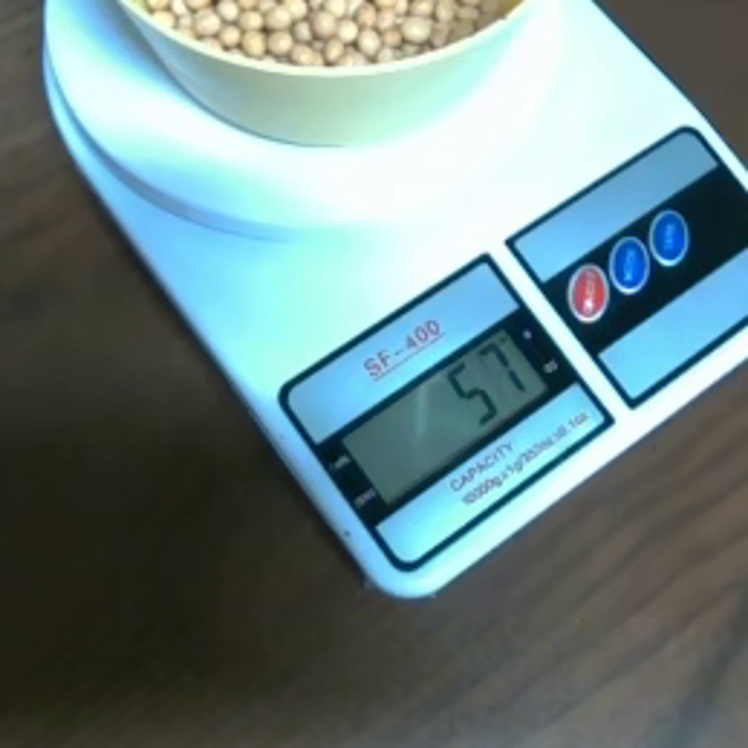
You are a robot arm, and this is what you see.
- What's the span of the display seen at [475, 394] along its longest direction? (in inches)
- Approximately 2.0 in.
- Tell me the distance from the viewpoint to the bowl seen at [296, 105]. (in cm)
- The depth is 20.6 cm.
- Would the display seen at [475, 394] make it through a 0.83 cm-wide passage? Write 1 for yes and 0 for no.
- 0
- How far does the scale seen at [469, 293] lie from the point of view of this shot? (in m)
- 0.245 m.
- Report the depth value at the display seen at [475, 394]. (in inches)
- Around 9.4 in.
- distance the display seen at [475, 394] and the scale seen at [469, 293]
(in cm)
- My estimate is 2.7 cm.
